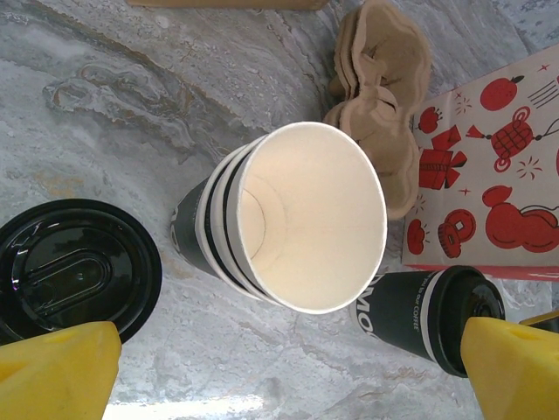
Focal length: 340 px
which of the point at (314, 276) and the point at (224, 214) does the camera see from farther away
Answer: the point at (314, 276)
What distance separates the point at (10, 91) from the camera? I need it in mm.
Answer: around 216 millimetres
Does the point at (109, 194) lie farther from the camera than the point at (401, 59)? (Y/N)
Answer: N
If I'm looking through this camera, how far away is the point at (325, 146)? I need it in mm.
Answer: around 176 millimetres
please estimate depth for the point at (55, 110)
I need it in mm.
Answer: around 229 millimetres
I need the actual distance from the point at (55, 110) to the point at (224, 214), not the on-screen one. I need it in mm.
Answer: around 168 millimetres
